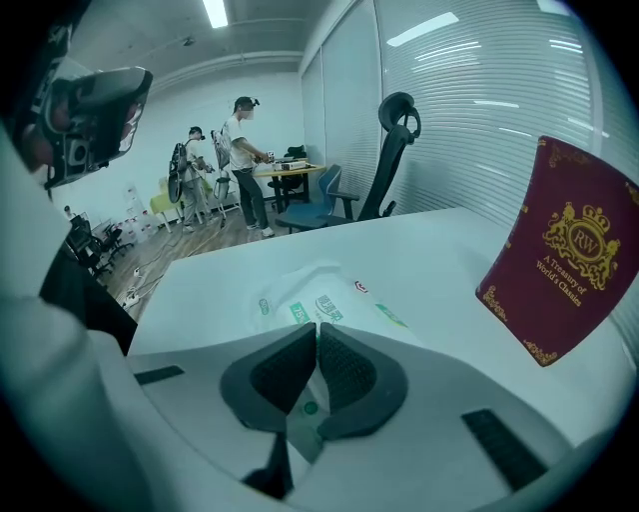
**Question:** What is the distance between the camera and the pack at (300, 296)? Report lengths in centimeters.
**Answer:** 14.2 cm.

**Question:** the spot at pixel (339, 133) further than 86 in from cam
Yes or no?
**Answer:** No.

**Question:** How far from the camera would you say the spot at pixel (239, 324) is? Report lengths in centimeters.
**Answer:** 15.6 cm.

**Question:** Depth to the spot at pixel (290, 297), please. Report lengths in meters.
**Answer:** 0.141 m.

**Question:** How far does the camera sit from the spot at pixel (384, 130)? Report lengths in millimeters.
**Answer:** 794 mm.

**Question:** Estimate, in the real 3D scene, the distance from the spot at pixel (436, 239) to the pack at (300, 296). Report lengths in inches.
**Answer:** 12.8 in.

